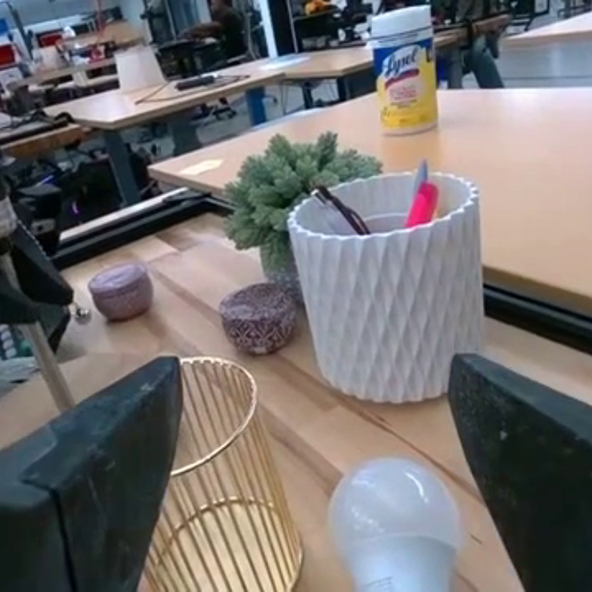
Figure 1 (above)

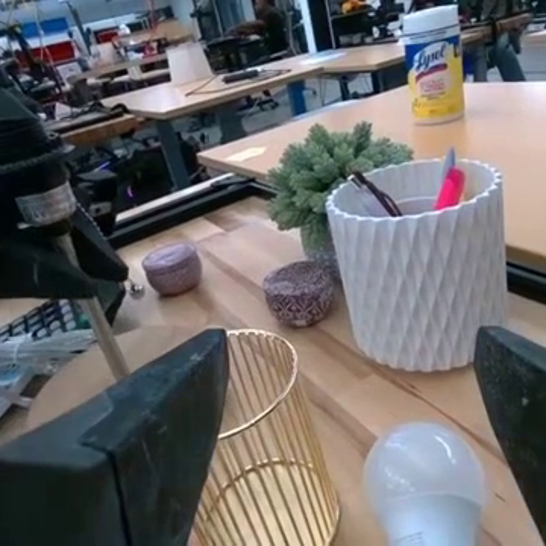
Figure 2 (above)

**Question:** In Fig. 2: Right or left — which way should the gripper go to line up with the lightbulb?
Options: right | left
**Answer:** right

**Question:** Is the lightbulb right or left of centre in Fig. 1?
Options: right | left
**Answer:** right

